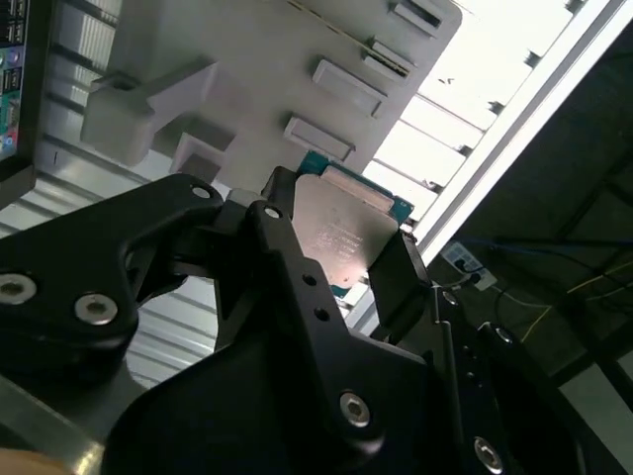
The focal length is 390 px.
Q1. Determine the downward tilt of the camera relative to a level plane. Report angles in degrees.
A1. 57

